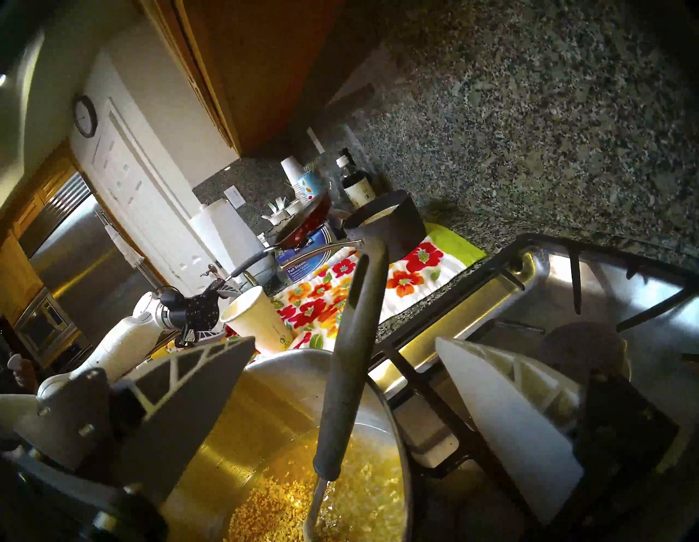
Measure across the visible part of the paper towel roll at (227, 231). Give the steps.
Physical span ≈ 14.6 cm
Edges: (208, 248), (242, 220)
Span in the image = √((242 − 208)² + (248 − 220)²) = 44 px
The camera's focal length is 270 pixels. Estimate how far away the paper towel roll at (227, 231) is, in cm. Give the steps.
Distance from the camera = focal length × physical span / span in the image = 270 × 14.6 / 44 = 89.6 cm
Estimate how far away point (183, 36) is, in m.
0.331
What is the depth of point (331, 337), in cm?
40.8
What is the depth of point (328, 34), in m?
0.516
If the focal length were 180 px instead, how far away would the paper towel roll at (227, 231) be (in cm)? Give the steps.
Distance from the camera = focal length × physical span / span in the image = 180 × 14.6 / 44 = 59.7 cm
